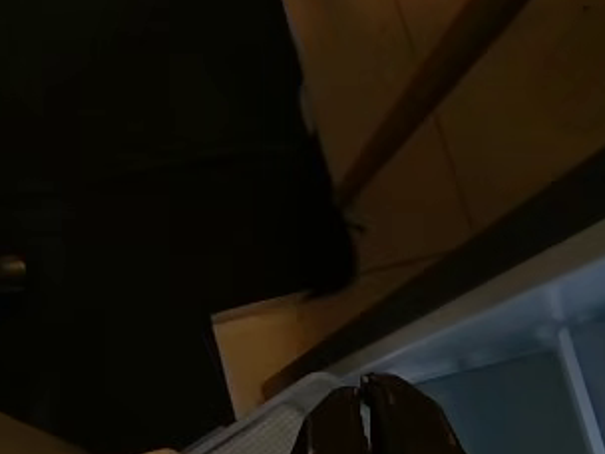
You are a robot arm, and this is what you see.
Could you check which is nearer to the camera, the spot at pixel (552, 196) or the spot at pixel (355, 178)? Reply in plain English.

I'd say the spot at pixel (552, 196).

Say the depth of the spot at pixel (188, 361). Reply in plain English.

It's 96.0 centimetres away.

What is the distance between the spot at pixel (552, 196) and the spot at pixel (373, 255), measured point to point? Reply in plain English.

It comes to 73.0 centimetres.

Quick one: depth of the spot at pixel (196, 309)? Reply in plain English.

98.0 centimetres or so.

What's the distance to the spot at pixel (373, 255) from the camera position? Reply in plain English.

105.9 centimetres or so.

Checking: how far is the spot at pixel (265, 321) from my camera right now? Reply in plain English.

Somewhere near 99.5 centimetres.

